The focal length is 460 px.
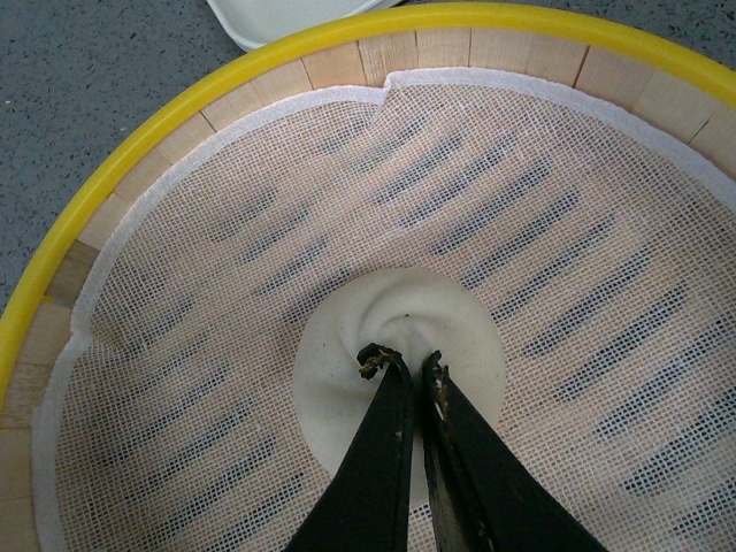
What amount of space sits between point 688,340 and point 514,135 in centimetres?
7.9

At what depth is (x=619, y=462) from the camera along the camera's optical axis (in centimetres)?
11.8

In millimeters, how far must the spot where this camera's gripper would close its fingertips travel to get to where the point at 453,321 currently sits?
18

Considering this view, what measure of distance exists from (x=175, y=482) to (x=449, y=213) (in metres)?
0.12

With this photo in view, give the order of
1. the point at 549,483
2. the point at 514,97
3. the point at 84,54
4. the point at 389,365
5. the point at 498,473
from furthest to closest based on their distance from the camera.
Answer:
the point at 84,54 > the point at 514,97 > the point at 549,483 > the point at 389,365 > the point at 498,473

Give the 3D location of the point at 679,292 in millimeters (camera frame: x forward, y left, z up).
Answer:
(129, -88, -3)

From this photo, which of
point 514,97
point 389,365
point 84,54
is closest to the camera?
point 389,365

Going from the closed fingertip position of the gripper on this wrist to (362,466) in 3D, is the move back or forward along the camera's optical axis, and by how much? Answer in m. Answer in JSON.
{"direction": "back", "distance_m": 0.035}

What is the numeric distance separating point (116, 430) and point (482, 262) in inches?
4.87

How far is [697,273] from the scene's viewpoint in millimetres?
127

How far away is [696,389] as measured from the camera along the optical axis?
0.12m

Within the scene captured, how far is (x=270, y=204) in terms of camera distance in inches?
6.20

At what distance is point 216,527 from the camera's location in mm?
130

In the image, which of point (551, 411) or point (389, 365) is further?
point (551, 411)

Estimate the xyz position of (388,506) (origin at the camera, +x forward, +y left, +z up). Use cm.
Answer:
(6.0, -0.3, -2.9)

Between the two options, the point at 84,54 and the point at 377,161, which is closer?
the point at 377,161

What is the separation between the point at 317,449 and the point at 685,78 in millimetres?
127

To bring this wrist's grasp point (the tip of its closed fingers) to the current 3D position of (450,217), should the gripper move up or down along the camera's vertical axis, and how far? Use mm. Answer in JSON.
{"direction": "up", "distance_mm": 42}

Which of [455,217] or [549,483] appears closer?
[549,483]

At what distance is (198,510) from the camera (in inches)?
5.22

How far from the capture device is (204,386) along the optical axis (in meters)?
0.14

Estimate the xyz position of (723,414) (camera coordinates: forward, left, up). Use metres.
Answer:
(0.117, -0.092, -0.034)

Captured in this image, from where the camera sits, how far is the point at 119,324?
5.76 inches

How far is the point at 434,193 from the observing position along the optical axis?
15.2 cm

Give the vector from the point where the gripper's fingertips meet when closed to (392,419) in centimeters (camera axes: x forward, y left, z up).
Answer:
(-2.5, 0.5, -0.1)

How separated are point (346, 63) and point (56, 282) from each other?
0.348 ft
